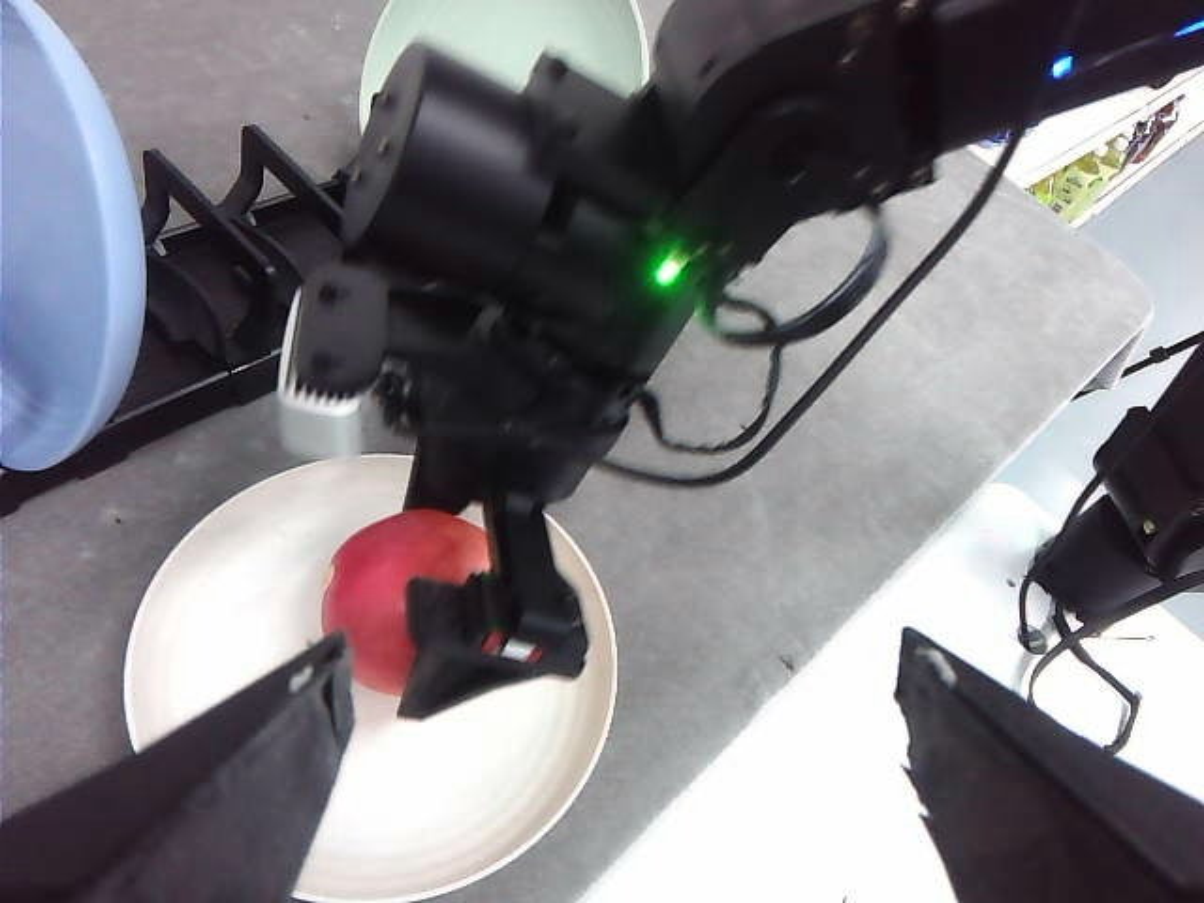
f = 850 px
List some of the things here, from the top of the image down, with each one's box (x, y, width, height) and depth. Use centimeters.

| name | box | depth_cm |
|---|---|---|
| light blue plate | [0, 0, 145, 470] | 33.2 |
| black dish rack | [0, 126, 346, 389] | 47.9 |
| white plate | [124, 455, 493, 448] | 36.0 |

